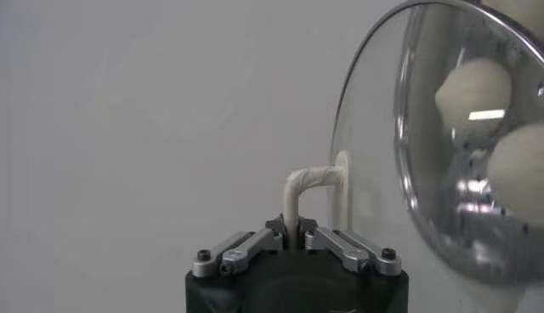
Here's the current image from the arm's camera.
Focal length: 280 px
Estimate how far from the lens the baozi seen at x=473, y=88 is. No need to be exact. Answer in a sentence.
Answer:
That's 268 mm.
Estimate how far from the lens the point at x=168, y=93 is. No need to be exact. Answer in a sentence.
Answer:
That's 522 mm.
Estimate how far from the lens the point at x=131, y=104 is. No need to be exact. Answer in a sentence.
Answer:
That's 521 mm.
Estimate how far from the lens the point at x=229, y=253 is. No need to be exact. Answer in a sentence.
Answer:
That's 159 mm.
Estimate how far from the lens the point at x=248, y=46 is. No need to be exact. Answer in a sentence.
Answer:
That's 519 mm.
Estimate how far from the lens the point at x=19, y=181 is. No need to be exact. Answer in a sentence.
Answer:
That's 530 mm.
What is the distance between the camera and the point at x=78, y=230? No need to be exact. Tell me briefly.
Answer:
Around 544 mm.
